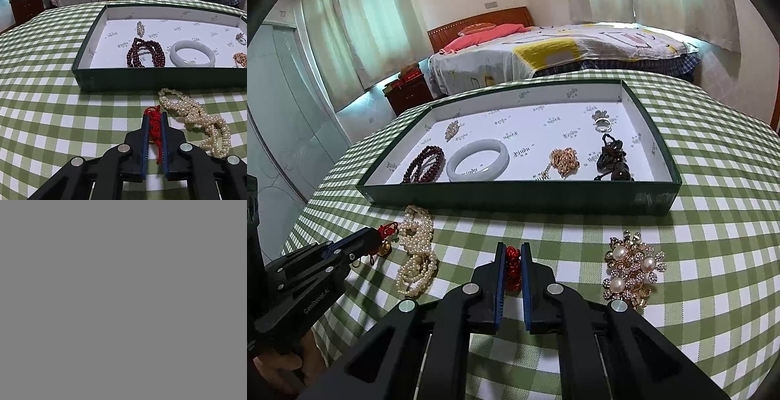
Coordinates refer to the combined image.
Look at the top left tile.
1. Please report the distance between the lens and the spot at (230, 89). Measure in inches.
I'd say 6 in.
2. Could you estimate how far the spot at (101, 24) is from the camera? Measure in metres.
Maybe 0.26 m.
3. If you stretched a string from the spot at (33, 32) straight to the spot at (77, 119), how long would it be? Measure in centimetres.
Straight line: 31 cm.
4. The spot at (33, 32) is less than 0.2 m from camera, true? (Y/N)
N.
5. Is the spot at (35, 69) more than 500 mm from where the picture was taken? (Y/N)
N.
